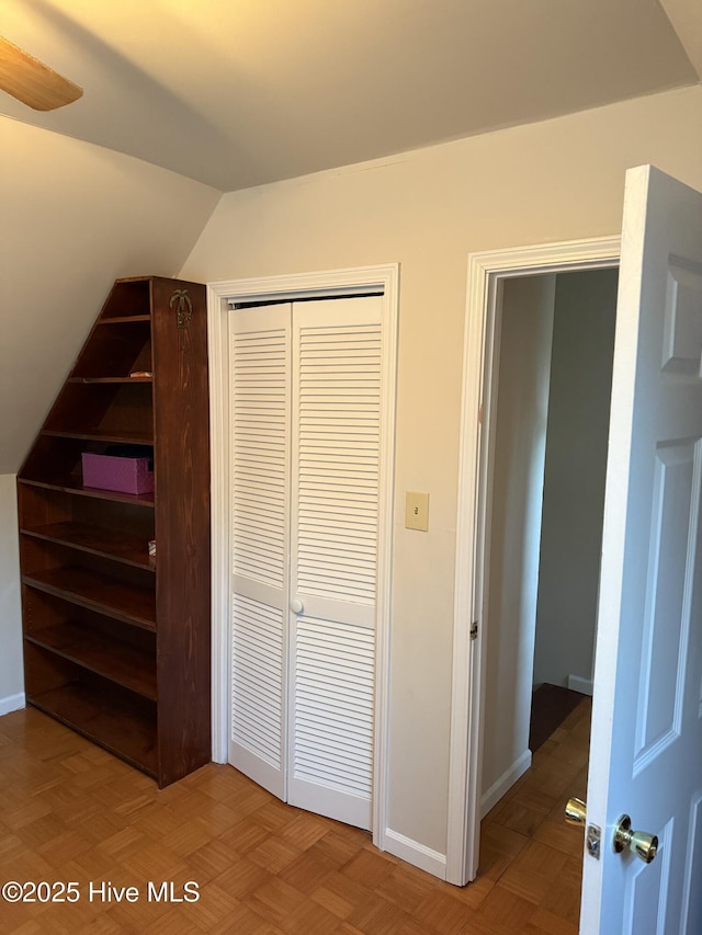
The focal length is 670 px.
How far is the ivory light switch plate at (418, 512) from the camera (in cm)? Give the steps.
Edges: (417, 492), (416, 531)
Physical size ~ 12.8 cm
Size in pixels = sqrt((417 - 416)**2 + (531 - 492)**2) = 39 px
Depth = focal length * physical size / size in pixels = 670 * 12.8 / 39 = 219.9 cm
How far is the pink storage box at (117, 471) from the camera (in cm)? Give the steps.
Edges: (81, 471), (153, 477)
Physical size ~ 31.4 cm
Size in pixels = sqrt((153 - 81)**2 + (477 - 471)**2) = 72 px
Depth = focal length * physical size / size in pixels = 670 * 31.4 / 72 = 292.2 cm
